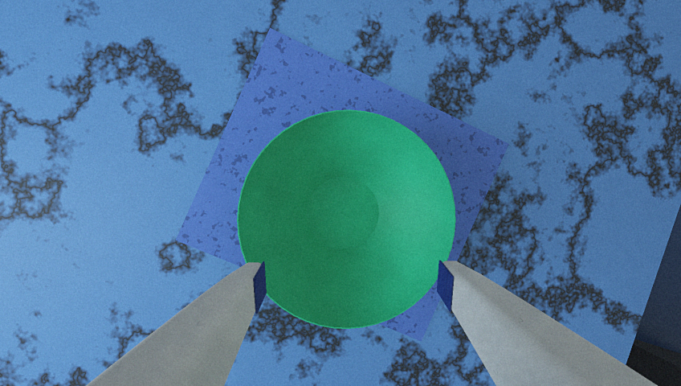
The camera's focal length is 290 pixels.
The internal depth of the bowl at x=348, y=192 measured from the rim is 8 centimeters.
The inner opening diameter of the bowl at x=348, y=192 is 23 centimeters.
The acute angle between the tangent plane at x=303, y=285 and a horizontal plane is 50°.
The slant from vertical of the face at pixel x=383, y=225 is 50°.
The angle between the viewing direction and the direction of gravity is 4°.
